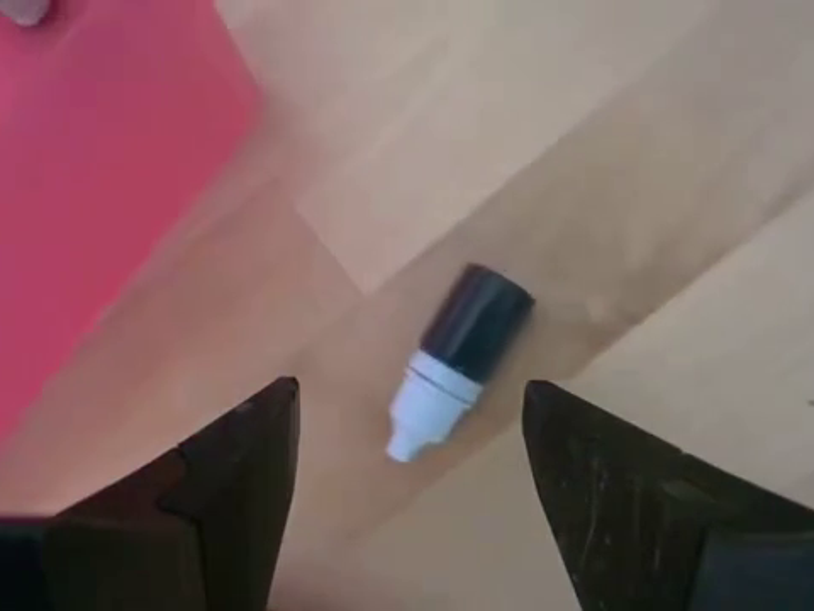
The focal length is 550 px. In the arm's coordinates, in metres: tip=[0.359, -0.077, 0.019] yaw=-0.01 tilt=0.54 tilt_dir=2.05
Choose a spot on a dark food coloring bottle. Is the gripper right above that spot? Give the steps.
Dark food coloring bottle: pixel (467, 350)
Going straight down, the gripper lands at: (434, 395)
Gap right in the image ≈ 0.008 m
Gap up in the image ≈ 0.010 m
Image right, in the arm's axes = (cos(yaw), sin(yaw)) = (cos(-0.01), sin(-0.01)) = (1.000, -0.010)
Image up, in the arm's axes = (-sin(yaw), cos(yaw)) = (0.010, 1.000)
Move = gap right × image right + gap up × image up = 0.008 × (1.000, -0.010) + 0.010 × (0.010, 1.000) = (0.008, 0.010) m
Target = tip + move = (0.359, -0.077) + (0.008, 0.010) = (0.367, -0.067) m
Distance to move = √(0.008² + 0.010²) = 0.013 m
Lined up (within 0.02 m)? 0.013 < 0.02, so yes
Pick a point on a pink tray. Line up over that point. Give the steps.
Pink tray: pixel (14, 223)
Going straight down, the gripper lands at: (434, 395)
Gap right in the image ≈ -0.149 m
Gap up in the image ≈ 0.057 m
Image right, in the arm's axes = (cos(yaw), sin(yaw)) = (cos(-0.01), sin(-0.01)) = (1.000, -0.010)
Image up, in the arm's axes = (-sin(yaw), cos(yaw)) = (0.010, 1.000)
Move = gap right × image right + gap up × image up = -0.149 × (1.000, -0.010) + 0.057 × (0.010, 1.000) = (-0.148, 0.058) m
Target = tip + move = (0.359, -0.077) + (-0.148, 0.058) = (0.211, -0.019) m
Distance to move = √((-0.148)² + 0.058²) = 0.159 m
Lined up before moving (within 0.02 m)? 0.159 ≥ 0.02, so no
